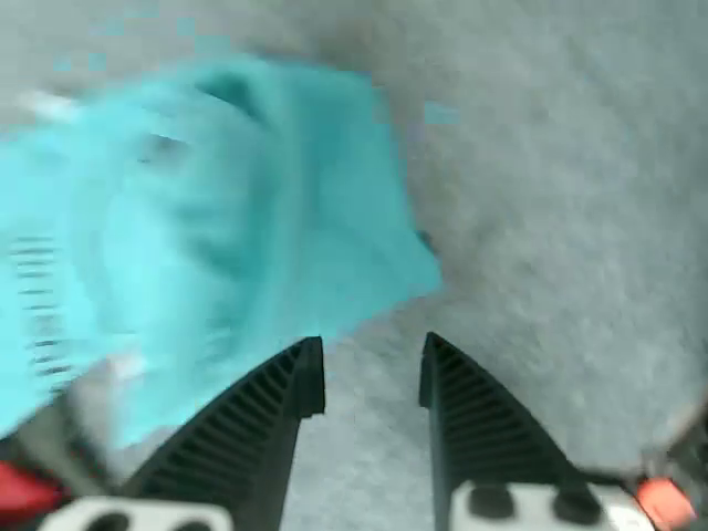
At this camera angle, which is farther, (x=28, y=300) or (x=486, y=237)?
(x=28, y=300)

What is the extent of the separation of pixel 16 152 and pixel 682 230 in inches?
12.92

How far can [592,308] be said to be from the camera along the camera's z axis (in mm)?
233

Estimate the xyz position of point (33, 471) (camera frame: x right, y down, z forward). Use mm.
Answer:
(-175, 112, 273)

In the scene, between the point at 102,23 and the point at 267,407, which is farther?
the point at 102,23

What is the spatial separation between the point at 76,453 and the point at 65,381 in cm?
3.9

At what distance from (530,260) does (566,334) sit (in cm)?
3.9

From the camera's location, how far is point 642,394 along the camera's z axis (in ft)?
0.767

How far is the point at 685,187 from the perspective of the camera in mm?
223

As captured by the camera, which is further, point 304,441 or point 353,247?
point 304,441

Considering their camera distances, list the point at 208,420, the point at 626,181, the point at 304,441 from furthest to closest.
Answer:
1. the point at 304,441
2. the point at 626,181
3. the point at 208,420

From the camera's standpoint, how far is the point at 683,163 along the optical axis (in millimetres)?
223

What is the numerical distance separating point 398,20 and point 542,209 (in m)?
0.112

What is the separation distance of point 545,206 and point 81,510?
216 mm

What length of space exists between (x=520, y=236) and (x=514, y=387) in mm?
73

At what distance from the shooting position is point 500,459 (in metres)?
0.086

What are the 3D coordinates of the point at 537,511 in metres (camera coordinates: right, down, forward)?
(0.027, 0.035, 0.072)

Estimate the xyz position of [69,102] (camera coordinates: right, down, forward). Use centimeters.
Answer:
(-15.0, -8.7, 26.6)

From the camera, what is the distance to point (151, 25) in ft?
0.844

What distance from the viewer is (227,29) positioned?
25.1 centimetres

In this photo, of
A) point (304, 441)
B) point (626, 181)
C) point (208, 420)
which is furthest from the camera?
point (304, 441)

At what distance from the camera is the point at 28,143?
26.0 cm

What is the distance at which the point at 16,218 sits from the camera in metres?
0.263
